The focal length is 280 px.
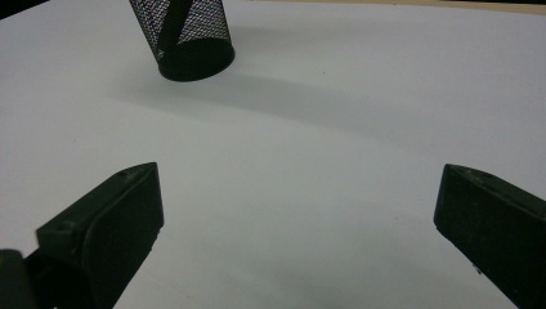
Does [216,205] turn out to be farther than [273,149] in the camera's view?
No

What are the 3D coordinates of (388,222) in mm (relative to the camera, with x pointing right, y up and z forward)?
(64, -38, 155)

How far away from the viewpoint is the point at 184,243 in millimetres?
159

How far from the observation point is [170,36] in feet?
0.806

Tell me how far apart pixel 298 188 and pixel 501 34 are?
0.271 metres

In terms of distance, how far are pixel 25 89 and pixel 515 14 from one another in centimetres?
53.3

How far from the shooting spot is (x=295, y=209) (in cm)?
16.7

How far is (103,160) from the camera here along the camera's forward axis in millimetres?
213

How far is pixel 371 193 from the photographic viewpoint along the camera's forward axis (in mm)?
168

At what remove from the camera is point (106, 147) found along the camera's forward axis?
22.3cm

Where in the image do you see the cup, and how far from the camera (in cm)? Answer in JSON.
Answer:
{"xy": [188, 39], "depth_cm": 25.0}

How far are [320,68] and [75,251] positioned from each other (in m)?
0.251

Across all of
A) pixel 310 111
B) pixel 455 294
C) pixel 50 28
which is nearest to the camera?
pixel 455 294

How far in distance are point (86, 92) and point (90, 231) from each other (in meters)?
0.286

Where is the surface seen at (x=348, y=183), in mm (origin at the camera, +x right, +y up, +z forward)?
(47, -18, 175)

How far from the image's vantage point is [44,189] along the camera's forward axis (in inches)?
7.83

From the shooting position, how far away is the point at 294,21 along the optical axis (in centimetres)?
34.7

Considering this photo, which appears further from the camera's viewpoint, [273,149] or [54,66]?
[54,66]
